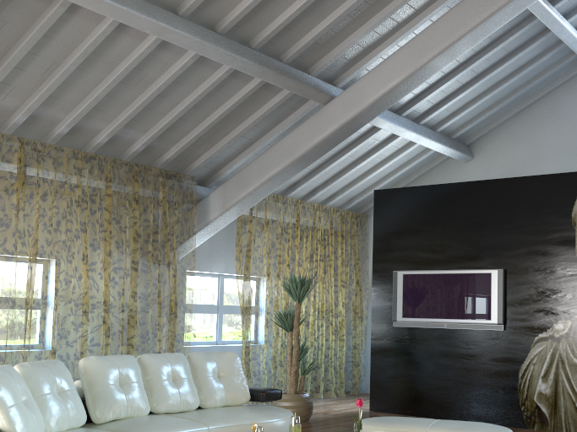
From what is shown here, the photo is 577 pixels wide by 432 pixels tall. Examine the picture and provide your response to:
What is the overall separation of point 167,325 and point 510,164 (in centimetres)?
612

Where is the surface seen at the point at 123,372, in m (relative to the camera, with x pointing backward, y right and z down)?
(-4.96, -1.08, 1.03)

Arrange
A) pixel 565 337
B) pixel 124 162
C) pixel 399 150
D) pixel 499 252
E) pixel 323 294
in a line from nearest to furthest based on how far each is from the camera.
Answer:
pixel 565 337, pixel 499 252, pixel 399 150, pixel 124 162, pixel 323 294

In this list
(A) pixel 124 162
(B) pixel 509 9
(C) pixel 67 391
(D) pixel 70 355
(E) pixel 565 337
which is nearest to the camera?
(C) pixel 67 391

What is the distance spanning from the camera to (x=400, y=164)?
9997 millimetres

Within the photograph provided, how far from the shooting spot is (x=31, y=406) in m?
4.07

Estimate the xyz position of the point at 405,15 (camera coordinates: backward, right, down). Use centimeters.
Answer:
(-708, 110, -188)

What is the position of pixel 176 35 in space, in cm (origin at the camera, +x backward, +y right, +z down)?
(-592, -86, -139)

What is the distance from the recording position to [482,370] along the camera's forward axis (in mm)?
7762

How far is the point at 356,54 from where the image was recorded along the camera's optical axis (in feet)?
24.2

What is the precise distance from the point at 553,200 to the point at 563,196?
11cm

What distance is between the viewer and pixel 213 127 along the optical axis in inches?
305

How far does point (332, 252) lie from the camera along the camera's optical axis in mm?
22886

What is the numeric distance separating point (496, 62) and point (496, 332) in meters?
3.03

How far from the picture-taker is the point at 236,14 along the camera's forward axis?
6.24 meters

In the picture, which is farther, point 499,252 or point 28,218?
point 28,218

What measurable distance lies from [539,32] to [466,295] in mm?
2982

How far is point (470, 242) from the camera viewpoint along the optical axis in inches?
316

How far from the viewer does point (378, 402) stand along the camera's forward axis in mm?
8516

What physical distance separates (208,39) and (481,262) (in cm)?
376

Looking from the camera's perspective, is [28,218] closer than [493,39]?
No

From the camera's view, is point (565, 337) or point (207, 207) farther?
point (207, 207)

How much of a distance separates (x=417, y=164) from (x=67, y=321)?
571cm
